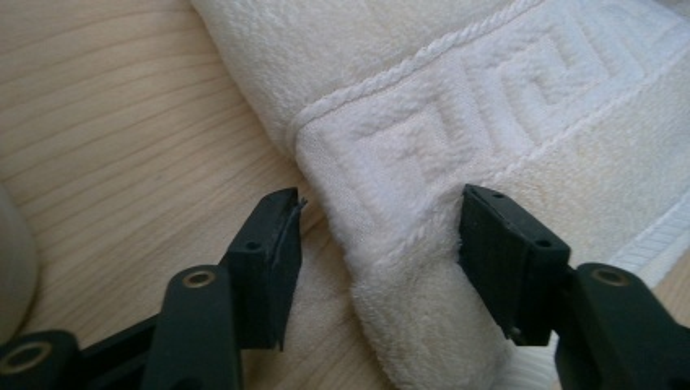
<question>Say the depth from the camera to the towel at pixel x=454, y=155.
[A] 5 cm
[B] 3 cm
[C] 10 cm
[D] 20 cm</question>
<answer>C</answer>
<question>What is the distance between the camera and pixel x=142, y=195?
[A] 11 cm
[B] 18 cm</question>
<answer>A</answer>
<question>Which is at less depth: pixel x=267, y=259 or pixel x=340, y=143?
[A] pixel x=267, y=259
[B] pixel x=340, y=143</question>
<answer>A</answer>
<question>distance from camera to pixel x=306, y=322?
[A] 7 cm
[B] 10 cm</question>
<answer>B</answer>
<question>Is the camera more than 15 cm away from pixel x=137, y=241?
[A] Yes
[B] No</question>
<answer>B</answer>
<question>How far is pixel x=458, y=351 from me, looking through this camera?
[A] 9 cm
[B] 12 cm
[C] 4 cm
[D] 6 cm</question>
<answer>A</answer>
